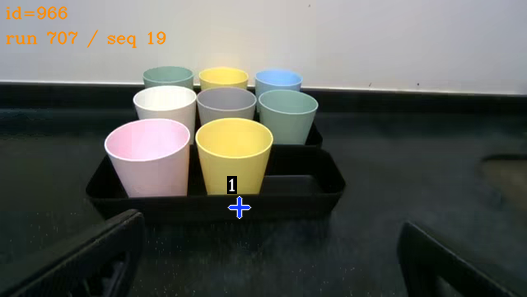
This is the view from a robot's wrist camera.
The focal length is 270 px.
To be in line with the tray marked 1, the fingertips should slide 1.1 in left.
